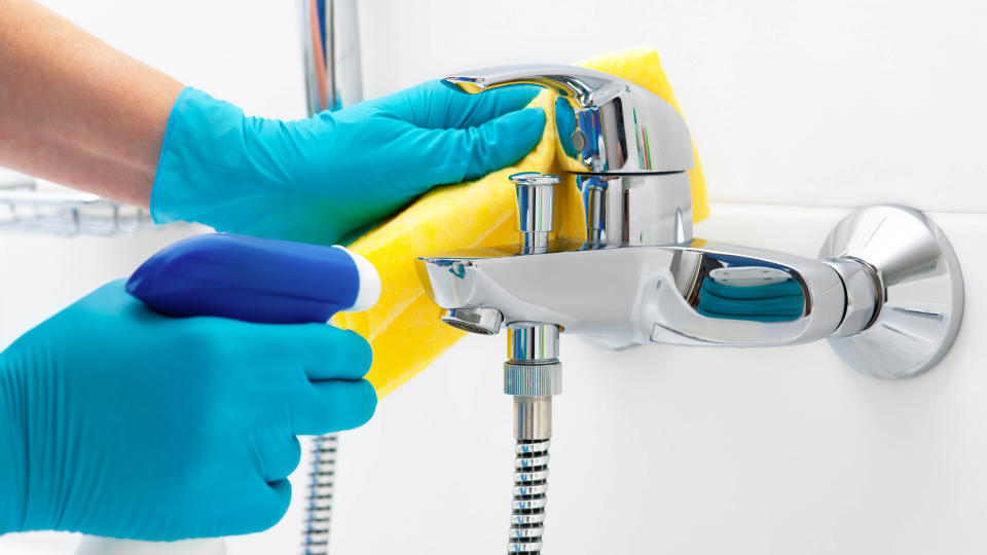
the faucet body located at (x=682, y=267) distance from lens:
59.6cm
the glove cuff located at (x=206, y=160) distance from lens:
71.0cm
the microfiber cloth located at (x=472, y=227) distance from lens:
64.1cm
